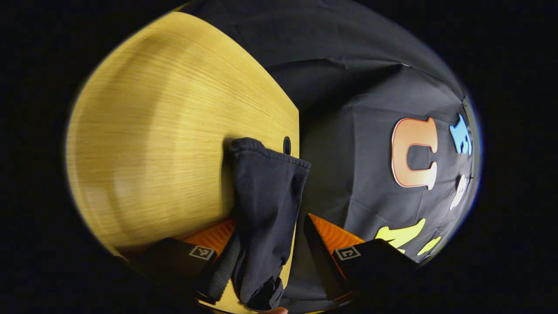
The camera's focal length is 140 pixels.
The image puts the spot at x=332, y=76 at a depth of 41.8 cm.
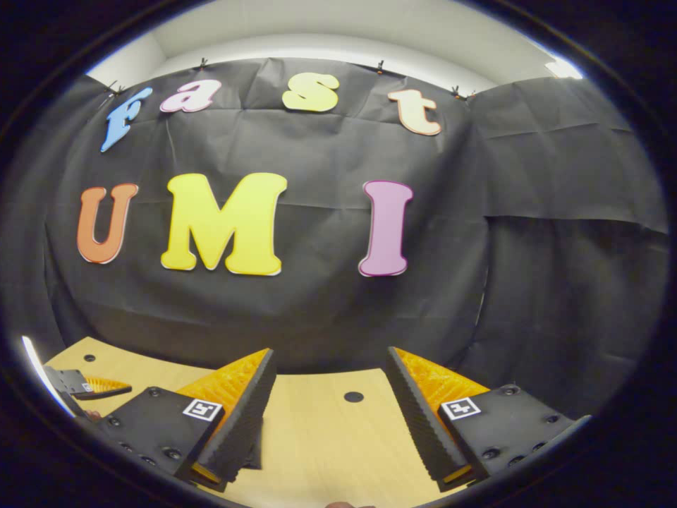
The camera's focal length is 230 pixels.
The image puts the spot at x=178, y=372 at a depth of 46.4 cm.
